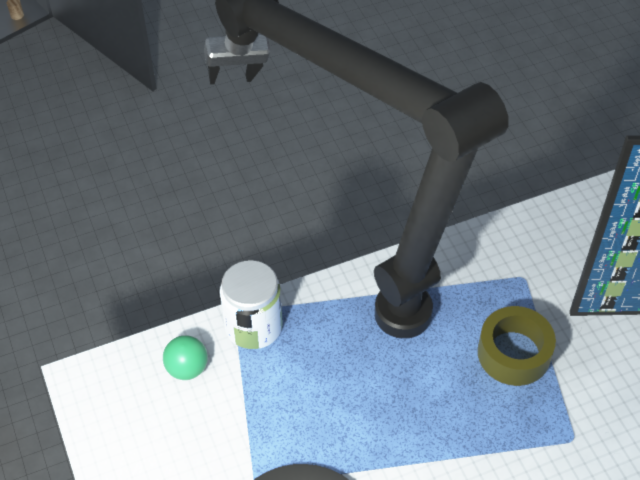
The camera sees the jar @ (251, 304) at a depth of 5 ft.
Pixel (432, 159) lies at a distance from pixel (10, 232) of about 5 ft.
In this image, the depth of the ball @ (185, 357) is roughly 5 ft.
